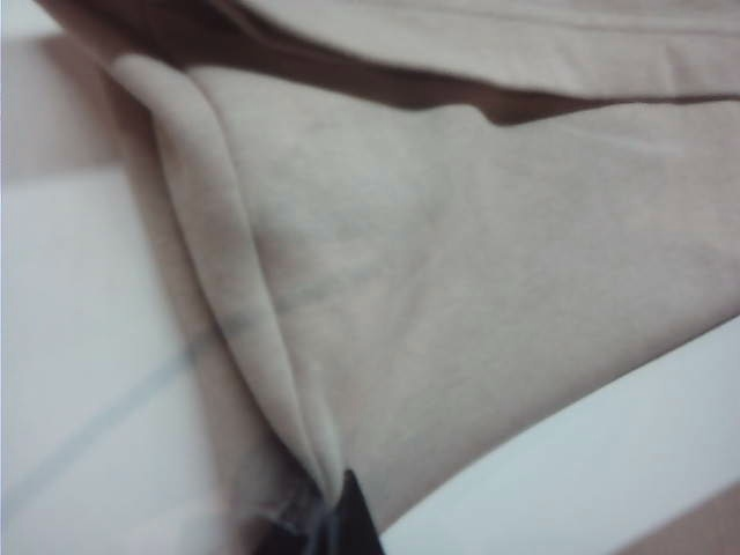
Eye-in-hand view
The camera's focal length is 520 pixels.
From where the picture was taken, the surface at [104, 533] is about 3.9 inches away.
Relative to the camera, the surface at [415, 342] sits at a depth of 5.3 inches.
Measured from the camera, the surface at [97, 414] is 4.0 inches away.
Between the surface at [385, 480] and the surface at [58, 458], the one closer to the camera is the surface at [58, 458].
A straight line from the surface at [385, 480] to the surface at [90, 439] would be 2.5 inches long.
